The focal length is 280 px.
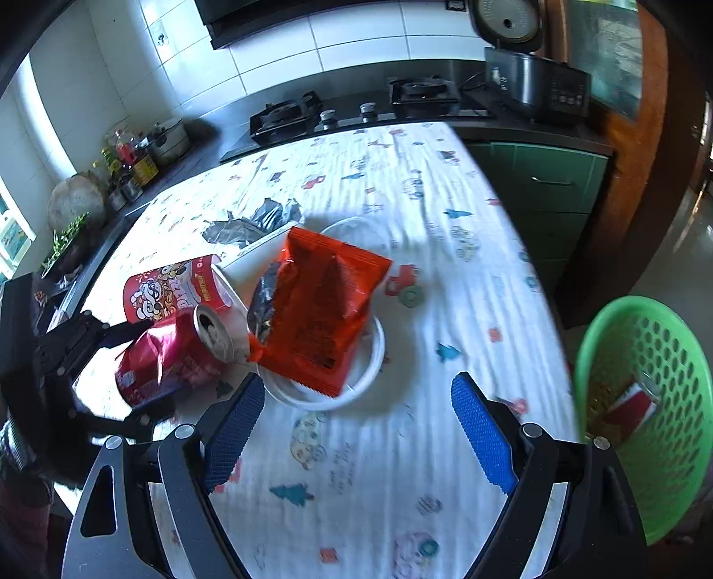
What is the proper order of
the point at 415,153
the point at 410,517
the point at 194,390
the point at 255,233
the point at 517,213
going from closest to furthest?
the point at 410,517 < the point at 194,390 < the point at 255,233 < the point at 415,153 < the point at 517,213

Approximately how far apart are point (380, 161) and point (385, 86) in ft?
2.358

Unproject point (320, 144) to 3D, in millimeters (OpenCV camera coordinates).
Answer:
(-70, -312, 474)

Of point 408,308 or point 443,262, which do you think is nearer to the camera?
point 408,308

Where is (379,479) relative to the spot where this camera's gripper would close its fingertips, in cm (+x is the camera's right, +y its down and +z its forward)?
(1.4, 7.6, 2.0)

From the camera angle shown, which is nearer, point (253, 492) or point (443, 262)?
point (253, 492)

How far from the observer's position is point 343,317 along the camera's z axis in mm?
194

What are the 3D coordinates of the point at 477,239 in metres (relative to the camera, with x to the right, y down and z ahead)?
(0.121, -0.064, 0.249)

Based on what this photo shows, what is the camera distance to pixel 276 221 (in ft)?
0.910

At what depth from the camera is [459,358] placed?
18.6 centimetres

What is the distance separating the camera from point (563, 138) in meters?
0.435

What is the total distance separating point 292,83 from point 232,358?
1.064 meters

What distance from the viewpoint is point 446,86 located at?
0.570 metres

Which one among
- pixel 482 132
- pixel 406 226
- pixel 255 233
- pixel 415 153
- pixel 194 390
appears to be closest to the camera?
pixel 194 390

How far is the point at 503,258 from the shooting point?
0.754ft

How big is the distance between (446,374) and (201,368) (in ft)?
0.594

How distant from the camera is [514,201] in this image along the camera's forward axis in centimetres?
60.7

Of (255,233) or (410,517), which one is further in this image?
(255,233)

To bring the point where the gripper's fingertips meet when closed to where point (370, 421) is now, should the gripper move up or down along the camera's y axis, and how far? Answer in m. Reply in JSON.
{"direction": "down", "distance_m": 0.043}

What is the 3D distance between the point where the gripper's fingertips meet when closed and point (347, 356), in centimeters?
5.9

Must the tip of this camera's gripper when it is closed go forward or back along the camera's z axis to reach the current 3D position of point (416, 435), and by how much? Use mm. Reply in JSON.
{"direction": "forward", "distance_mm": 32}

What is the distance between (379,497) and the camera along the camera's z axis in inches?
5.57

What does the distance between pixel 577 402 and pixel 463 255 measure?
0.168 meters

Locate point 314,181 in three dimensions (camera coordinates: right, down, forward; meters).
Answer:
(-0.061, -0.180, 0.377)

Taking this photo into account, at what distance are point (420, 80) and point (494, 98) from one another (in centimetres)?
25.0

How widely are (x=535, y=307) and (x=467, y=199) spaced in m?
0.160

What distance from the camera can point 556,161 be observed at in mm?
483
